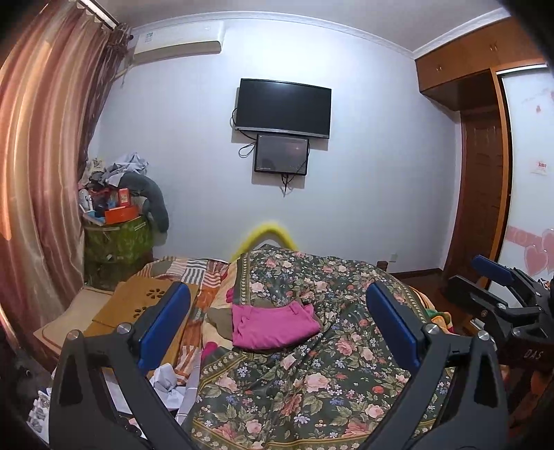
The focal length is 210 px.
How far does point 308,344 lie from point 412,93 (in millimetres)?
2405

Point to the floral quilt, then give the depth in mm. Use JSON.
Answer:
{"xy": [311, 380], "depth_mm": 348}

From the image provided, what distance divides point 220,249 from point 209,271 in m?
0.690

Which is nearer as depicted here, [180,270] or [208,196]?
[180,270]

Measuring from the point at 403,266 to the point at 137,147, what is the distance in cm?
290.6

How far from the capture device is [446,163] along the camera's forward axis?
1812 millimetres

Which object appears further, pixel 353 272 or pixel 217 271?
pixel 217 271

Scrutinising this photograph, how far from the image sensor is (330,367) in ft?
1.283

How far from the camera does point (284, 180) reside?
1676 mm

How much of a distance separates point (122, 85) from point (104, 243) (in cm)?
149.3

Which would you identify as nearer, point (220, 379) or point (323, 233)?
point (220, 379)

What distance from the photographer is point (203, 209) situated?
1652 mm

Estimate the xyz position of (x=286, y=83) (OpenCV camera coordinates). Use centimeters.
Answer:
(6.1, -109.7, 142.7)

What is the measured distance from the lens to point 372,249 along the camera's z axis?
192.5 cm

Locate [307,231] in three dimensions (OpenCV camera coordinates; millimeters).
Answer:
(244, 72, 1795)

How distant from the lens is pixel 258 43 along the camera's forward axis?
1.366 m

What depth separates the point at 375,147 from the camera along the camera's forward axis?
1.691m

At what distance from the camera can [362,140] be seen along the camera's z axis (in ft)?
5.455
